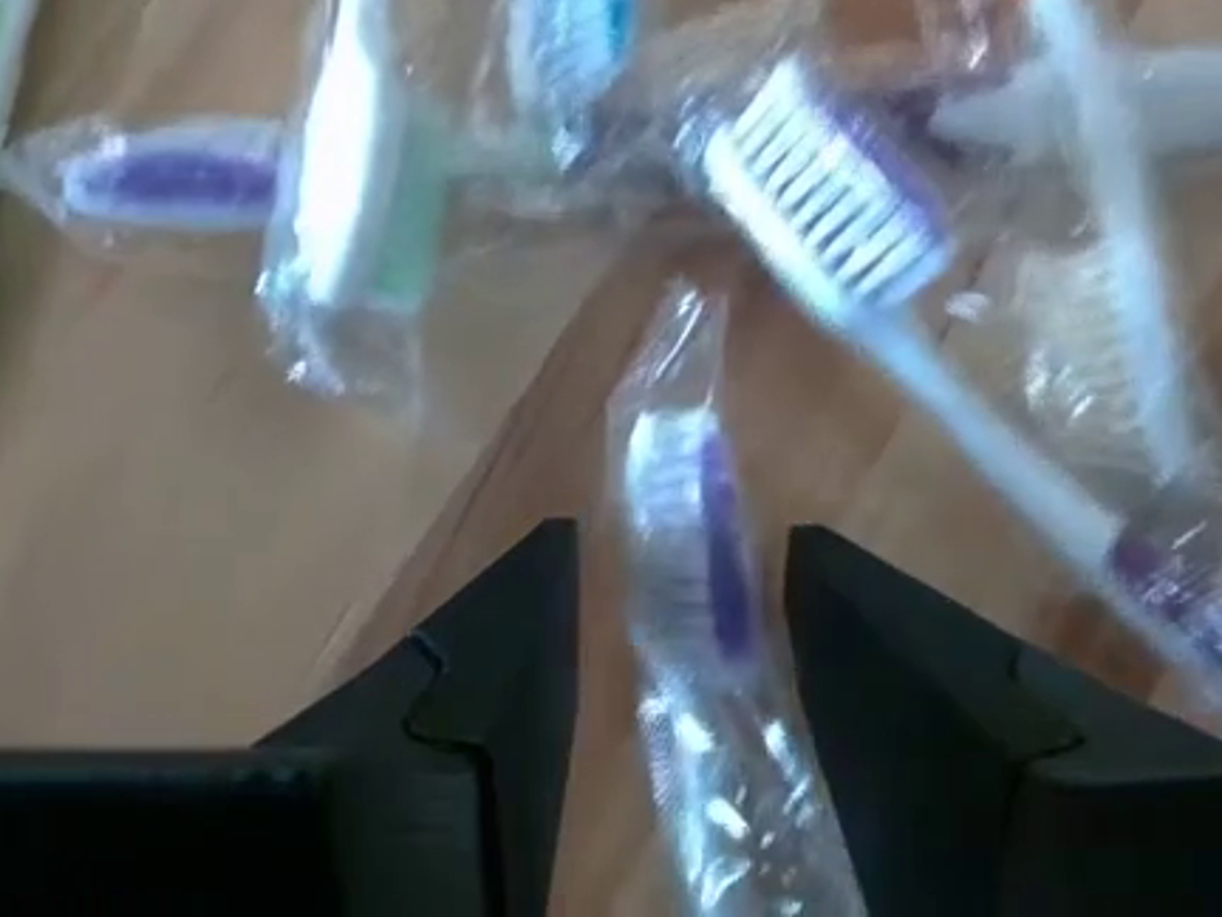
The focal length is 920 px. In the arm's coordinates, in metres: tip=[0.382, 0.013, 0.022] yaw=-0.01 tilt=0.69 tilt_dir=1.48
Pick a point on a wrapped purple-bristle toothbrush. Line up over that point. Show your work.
Wrapped purple-bristle toothbrush: pixel (694, 556)
Spot straight below the gripper: (675, 578)
Gap right in the picture ~ 0.002 m
Gap up in the picture ~ 0.003 m
Picture right, in the arm's axes = (cos(yaw), sin(yaw)) = (cos(-0.01), sin(-0.01)) = (1.000, -0.010)
Picture up, in the arm's axes = (-sin(yaw), cos(yaw)) = (0.010, 1.000)
Move = gap right * picture right + gap up * picture up = 0.002 * (1.000, -0.010) + 0.003 * (0.010, 1.000) = (0.002, 0.003) m
Target = tip + move = (0.382, 0.013) + (0.002, 0.003) = (0.384, 0.016) m
Length of the move = sqrt(0.002**2 + 0.003**2) = 0.004 m
Lined up before the move (within 0.02 m)? 0.004 < 0.02, so yes
